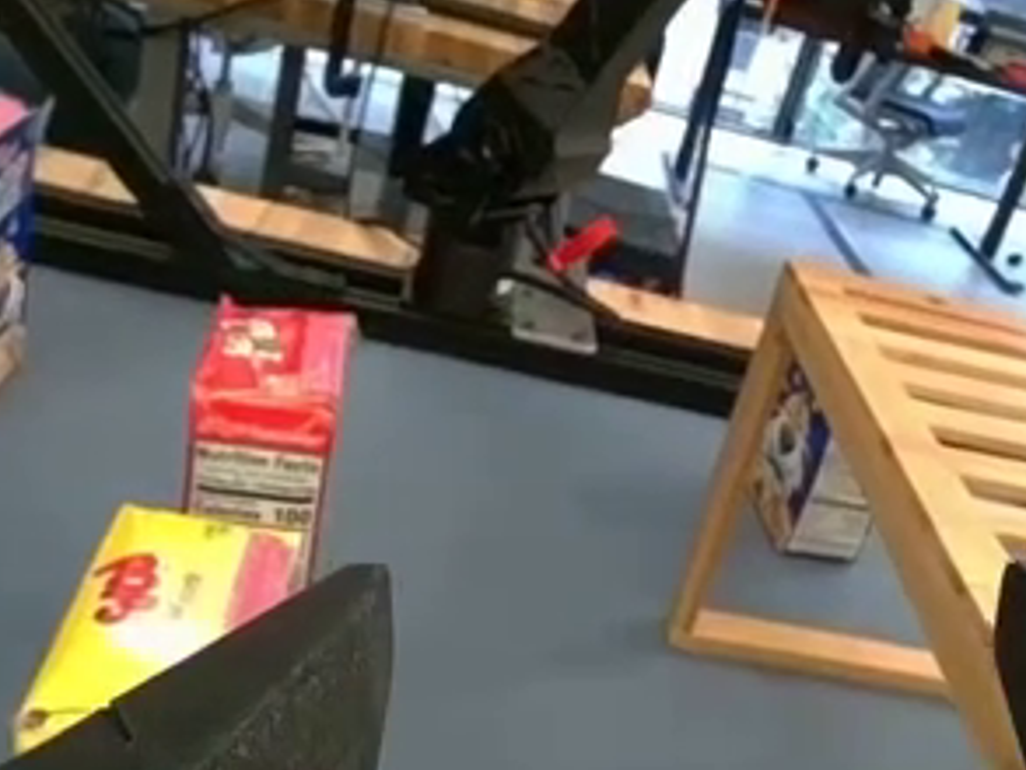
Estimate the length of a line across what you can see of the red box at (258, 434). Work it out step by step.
True size ≈ 3.9 cm
Opposite edges: (189, 421), (330, 448)
Apparent size = √((330 - 189)² + (448 - 421)²) = 144 px
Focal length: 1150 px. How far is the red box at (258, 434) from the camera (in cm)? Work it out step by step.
Distance from the camera = focal length × true size / apparent size = 1150 × 3.9 / 144 = 31.1 cm
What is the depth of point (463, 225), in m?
0.65
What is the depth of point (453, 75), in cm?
158.4
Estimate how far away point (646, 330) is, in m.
0.73
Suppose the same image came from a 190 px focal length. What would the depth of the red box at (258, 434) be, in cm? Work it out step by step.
Distance from the camera = focal length × true size / apparent size = 190 × 3.9 / 144 = 5.1 cm
